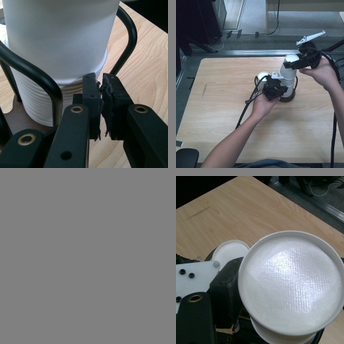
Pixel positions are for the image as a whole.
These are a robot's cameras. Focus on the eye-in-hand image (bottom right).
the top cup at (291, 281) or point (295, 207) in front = top cup at (291, 281)
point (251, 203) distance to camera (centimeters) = 50.0
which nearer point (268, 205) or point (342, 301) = point (342, 301)
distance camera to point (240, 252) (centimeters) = 22.1
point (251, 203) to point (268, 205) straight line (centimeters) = 5.9
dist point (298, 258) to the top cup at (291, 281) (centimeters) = 1.3
